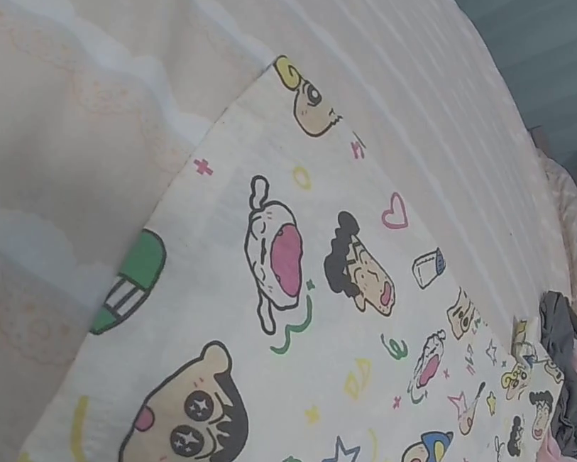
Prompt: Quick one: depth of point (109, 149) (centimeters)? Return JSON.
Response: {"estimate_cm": 11.2}

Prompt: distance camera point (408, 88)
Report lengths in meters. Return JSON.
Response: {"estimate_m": 0.349}

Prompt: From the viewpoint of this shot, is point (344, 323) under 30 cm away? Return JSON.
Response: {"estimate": true}

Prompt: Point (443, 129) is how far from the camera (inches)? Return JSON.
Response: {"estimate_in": 15.5}

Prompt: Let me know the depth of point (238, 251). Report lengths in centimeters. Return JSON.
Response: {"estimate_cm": 13.8}

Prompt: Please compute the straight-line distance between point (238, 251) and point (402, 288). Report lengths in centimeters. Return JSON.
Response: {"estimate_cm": 12.8}

